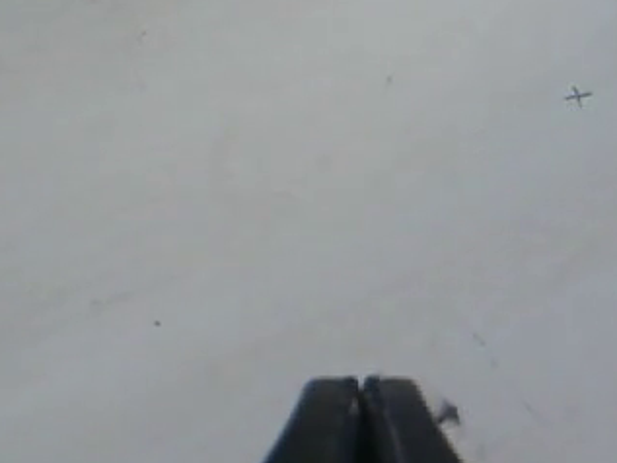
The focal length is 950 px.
### How far from the camera would you say the point at (349, 131) is?
(A) 1.446 meters (B) 0.509 meters (C) 0.858 meters (D) 0.302 meters
(D)

### Tell me if the point at (573, 205) is nearer to the camera than 0.6 meters.
(A) No (B) Yes
(B)

### depth from camera for the point at (547, 355)
(A) 0.259 meters (B) 0.468 meters (C) 0.846 meters
(A)

### Depth of the point at (143, 436) from the viewer?
(A) 0.394 meters (B) 0.156 meters (C) 0.248 meters (D) 0.098 meters
(C)

